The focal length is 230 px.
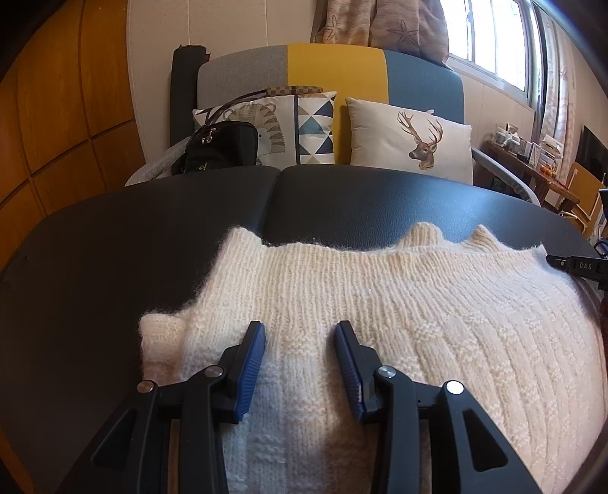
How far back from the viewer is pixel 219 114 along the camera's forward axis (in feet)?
2.165

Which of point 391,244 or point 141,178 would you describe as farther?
point 141,178

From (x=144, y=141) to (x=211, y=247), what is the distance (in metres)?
1.386

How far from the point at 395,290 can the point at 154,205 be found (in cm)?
34.4

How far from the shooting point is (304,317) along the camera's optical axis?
0.132 metres

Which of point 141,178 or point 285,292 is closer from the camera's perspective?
point 285,292

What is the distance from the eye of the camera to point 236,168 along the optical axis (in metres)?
0.380

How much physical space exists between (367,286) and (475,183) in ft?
4.892

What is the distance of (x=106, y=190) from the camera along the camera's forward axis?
826 millimetres

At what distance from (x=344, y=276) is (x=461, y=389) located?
4.23 inches

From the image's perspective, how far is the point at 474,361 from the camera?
0.102 m

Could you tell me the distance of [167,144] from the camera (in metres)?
1.067

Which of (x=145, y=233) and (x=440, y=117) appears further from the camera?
(x=440, y=117)

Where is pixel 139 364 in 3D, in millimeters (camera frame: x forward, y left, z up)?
(127, 116, -73)

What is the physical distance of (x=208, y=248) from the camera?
0.716 ft

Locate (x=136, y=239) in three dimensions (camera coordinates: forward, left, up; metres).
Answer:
(0.238, 0.204, 0.029)

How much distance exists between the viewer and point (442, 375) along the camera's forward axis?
100 mm

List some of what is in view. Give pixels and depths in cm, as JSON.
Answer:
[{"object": "cream knitted sweater", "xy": [379, 303], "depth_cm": 14.0}, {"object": "black tabletop", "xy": [113, 247], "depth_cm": 23.1}]
